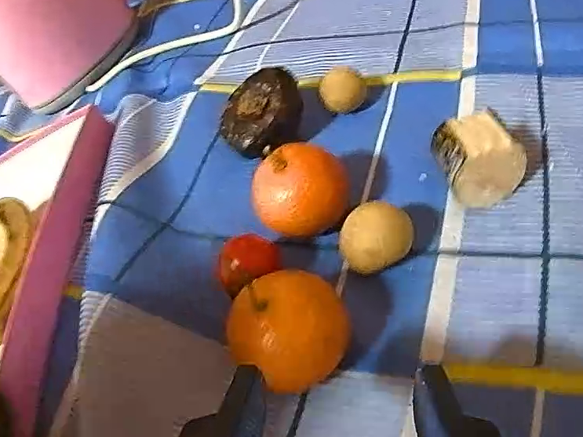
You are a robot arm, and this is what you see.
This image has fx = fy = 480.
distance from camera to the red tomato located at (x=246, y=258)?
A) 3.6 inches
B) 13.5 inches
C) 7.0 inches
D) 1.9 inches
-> C) 7.0 inches
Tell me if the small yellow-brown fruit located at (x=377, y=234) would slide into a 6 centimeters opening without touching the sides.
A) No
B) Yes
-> B) Yes
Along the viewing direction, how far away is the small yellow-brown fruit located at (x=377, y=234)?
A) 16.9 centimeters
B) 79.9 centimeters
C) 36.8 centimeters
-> A) 16.9 centimeters
